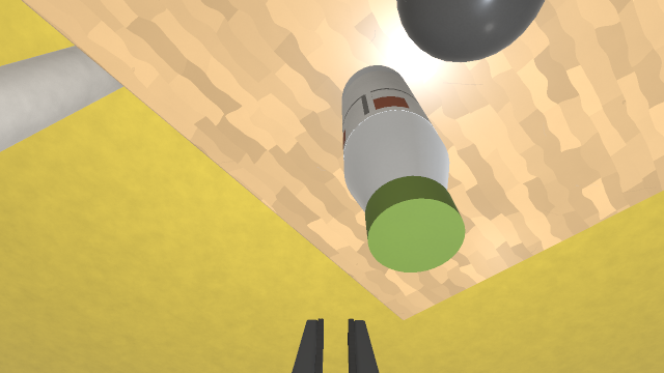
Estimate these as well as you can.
- direct distance pixel column 143, row 37–the bottle located at column 397, row 173: 18.4 centimeters
- distance camera to the bottle located at column 397, row 173: 11.4 centimeters
- camera depth of pixel column 529, row 209: 26.8 centimeters
- pixel column 529, row 209 to pixel column 58, row 320 dist: 179.1 centimeters
- pixel column 143, row 37 or pixel column 136, row 150 farther away: pixel column 136, row 150
- further back: pixel column 58, row 320 or pixel column 410, row 247: pixel column 58, row 320
- pixel column 479, row 23/pixel column 633, row 231 farther from lens: pixel column 633, row 231
